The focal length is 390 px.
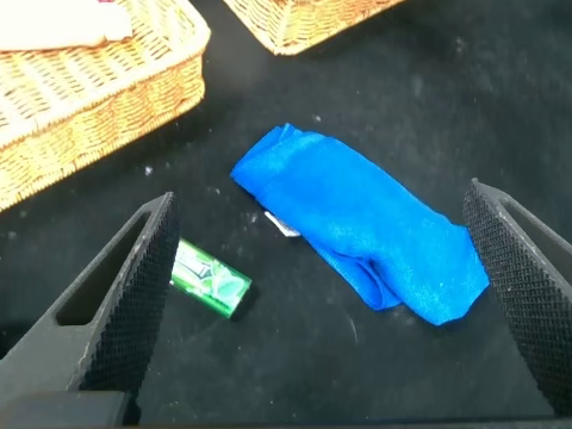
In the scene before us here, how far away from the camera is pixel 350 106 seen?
0.377 meters

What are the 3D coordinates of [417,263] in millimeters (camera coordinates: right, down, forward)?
(91, 34, 264)

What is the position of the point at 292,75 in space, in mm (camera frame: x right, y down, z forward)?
(7, -136, 376)

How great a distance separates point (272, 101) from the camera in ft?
1.179

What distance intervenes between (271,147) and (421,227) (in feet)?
0.421

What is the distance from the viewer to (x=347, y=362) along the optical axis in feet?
0.917

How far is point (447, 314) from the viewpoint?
262 mm

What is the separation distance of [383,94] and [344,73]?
0.045 meters

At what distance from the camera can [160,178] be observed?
1.007 ft

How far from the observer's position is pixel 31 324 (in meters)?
0.250

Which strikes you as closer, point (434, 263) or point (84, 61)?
point (434, 263)

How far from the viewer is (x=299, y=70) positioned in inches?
14.96

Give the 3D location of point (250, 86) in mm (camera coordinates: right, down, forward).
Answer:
(-33, -120, 361)

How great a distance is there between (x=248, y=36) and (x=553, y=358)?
0.380m

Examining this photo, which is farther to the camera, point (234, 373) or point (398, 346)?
point (398, 346)

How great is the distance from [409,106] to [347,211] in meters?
0.179

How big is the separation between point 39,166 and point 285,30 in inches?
9.34

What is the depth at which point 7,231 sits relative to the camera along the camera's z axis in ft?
0.882

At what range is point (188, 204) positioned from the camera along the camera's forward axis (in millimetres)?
304

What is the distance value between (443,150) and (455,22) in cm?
19.4

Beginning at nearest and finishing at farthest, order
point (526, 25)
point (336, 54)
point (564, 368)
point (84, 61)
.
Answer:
1. point (564, 368)
2. point (84, 61)
3. point (336, 54)
4. point (526, 25)

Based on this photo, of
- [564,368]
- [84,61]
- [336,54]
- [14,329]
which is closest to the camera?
[564,368]

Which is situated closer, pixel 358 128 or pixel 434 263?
pixel 434 263
